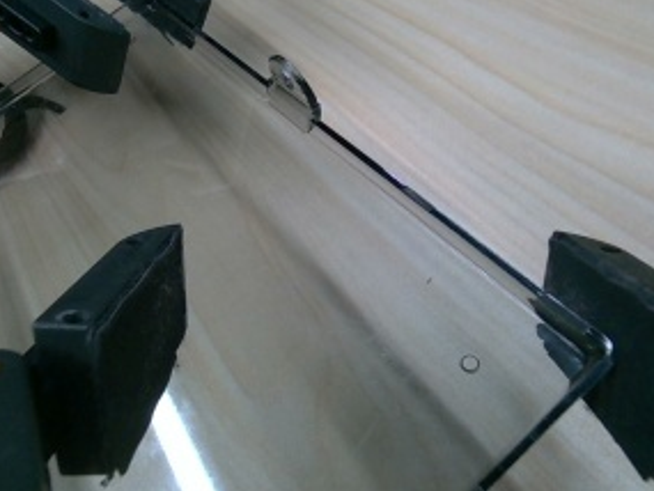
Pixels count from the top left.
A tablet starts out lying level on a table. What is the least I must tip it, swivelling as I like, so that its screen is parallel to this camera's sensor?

34°

